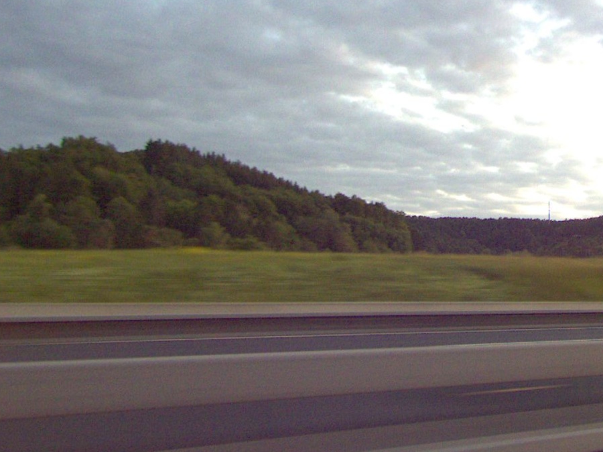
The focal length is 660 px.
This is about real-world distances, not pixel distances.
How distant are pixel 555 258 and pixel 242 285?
3182 cm

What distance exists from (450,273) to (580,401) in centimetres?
3957

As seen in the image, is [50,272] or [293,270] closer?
[50,272]

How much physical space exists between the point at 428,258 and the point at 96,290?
2585cm

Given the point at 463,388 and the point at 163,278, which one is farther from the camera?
the point at 163,278

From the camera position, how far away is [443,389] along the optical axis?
10.1 feet

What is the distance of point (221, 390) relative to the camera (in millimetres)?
2692

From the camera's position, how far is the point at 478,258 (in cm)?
5446

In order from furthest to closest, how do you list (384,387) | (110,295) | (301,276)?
(301,276), (110,295), (384,387)

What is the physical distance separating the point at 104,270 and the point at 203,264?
18.6 feet

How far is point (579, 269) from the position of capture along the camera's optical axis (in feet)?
168

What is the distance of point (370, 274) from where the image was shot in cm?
4407

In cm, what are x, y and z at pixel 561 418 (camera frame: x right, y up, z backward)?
(283, -203, -675)

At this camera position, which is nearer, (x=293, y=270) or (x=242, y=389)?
(x=242, y=389)

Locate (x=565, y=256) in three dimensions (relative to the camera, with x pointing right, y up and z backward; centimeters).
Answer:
(2463, -261, -5880)

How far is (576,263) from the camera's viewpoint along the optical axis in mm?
53668

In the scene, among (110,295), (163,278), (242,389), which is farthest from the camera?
(163,278)

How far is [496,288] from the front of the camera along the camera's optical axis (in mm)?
45441

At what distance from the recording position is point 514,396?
3.40 metres

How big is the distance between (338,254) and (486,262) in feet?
39.8

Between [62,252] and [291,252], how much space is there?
14229mm

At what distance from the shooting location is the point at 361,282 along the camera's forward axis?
4257 cm

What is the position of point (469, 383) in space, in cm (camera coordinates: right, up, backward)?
(81, -73, -309)
